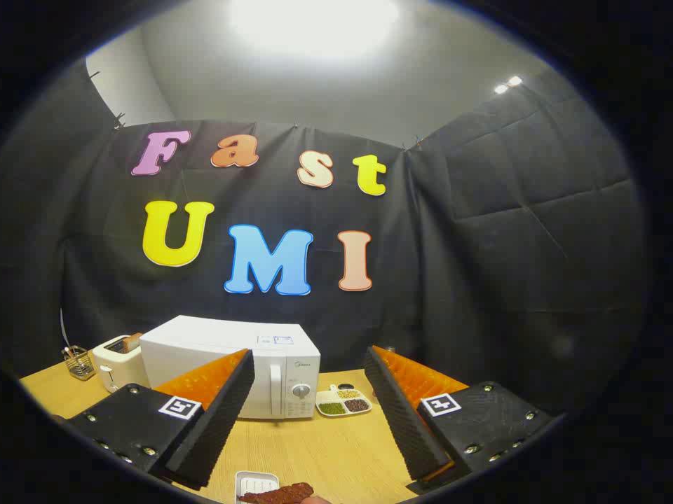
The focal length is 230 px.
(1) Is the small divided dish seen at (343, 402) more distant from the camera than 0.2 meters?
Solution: Yes.
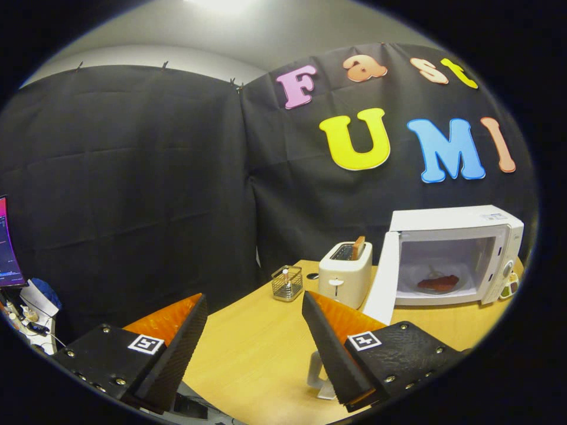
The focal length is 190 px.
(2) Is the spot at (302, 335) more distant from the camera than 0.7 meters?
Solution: No.
